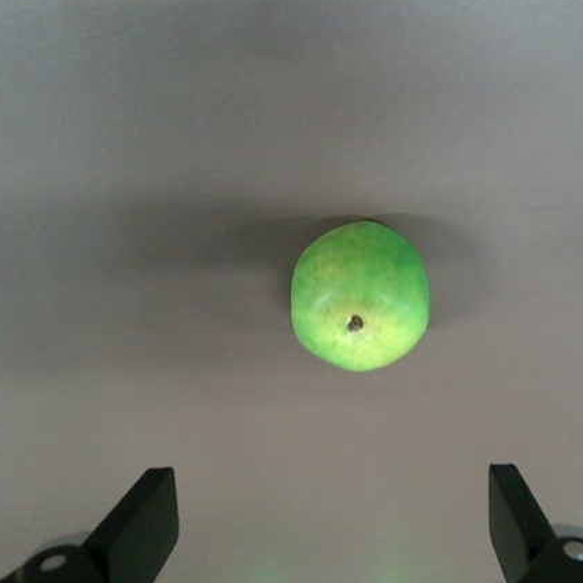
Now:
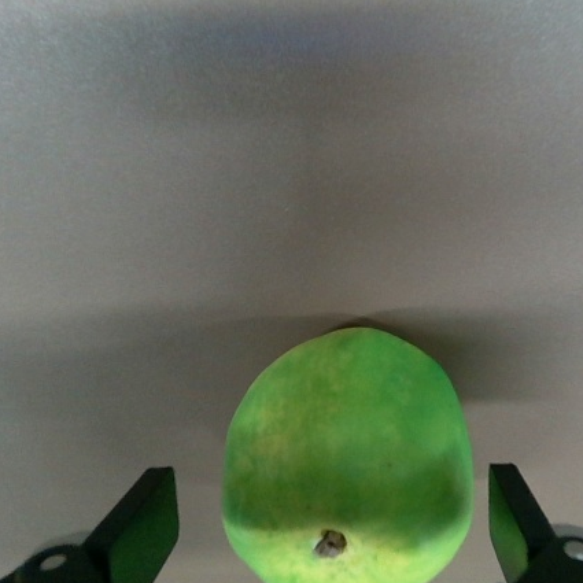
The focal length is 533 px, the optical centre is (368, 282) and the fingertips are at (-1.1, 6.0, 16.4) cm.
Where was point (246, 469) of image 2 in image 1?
[312, 283]
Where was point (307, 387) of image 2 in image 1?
[344, 244]
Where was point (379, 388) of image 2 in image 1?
[382, 247]
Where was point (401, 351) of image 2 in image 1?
[392, 233]
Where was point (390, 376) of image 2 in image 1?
[387, 243]
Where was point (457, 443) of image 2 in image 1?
[422, 279]
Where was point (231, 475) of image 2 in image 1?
[301, 289]
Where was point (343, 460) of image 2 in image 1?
[366, 275]
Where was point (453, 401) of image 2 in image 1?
[420, 263]
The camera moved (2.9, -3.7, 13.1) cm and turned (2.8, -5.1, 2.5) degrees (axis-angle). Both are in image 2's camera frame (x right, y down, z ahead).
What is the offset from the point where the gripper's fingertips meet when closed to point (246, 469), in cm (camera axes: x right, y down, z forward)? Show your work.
Match in image 1: (312, 283)
Lens distortion: small
Without the rotation = (312, 283) rotated by (-2.8, 5.1, -2.5) degrees = (360, 310)
Parallax in y = 310 - 469 = -159 px
Pixels from centre = 310 - 282 = 28 px
Depth = (focal length × move down - pixels from centre × move ahead) / parallax = (533 × (-3.7) - 28 × 13.1) / (-159) = (-1972.1 - 366.8) / (-159) = -2338.9 / (-159) = 14.7 cm
Right of the camera = (x - centre x) × depth / focal length = (246 - 368) × 14.7 / 533 = -3.4 cm
Down from the camera = (y - centre y) × depth / focal length = (469 - 282) × 14.7 / 533 = 5.2 cm
From the fingertips = (right, down, depth) - fingertips = (-3.4, 5.2, 14.7) - (-1.1, 6.0, 16.4) = (-2.3, -0.8, -1.7) cm
Would the fingertips close on that exact spot? maybe
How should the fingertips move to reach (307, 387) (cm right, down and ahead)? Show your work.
Match in image 1: (344, 244)
Lens distortion: small
Without the rotation = (344, 244) rotated by (-2.8, 5.1, -2.5) degrees = (390, 270)
Parallax in y = 270 - 387 = -117 px
Pixels from centre = 270 - 282 = -12 px
Depth = (focal length × move down - pixels from centre × move ahead) / parallax = (533 × (-3.7) - (-12) × 13.1) / (-117) = (-1972.1 - (-157.2)) / (-117) = -1814.9 / (-117) = 15.5 cm
Right of the camera = (x - centre x) × depth / focal length = (307 - 368) × 15.5 / 533 = -1.8 cm
Down from the camera = (y - centre y) × depth / focal length = (387 - 282) × 15.5 / 533 = 3.1 cm
From the fingertips = (right, down, depth) - fingertips = (-1.8, 3.1, 15.5) - (-1.1, 6.0, 16.4) = (-0.7, -2.9, -0.9) cm
Would the fingertips close on that exact spot? no
